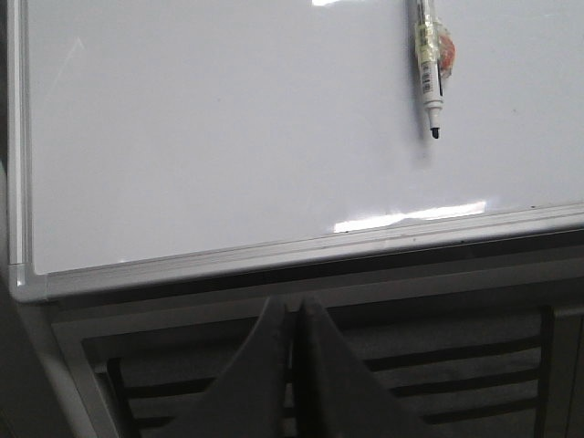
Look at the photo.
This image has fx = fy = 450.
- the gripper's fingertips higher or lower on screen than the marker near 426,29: lower
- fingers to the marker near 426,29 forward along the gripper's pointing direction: 26 cm
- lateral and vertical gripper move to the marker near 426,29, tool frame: 10 cm to the right, then 7 cm up
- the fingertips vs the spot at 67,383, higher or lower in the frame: higher
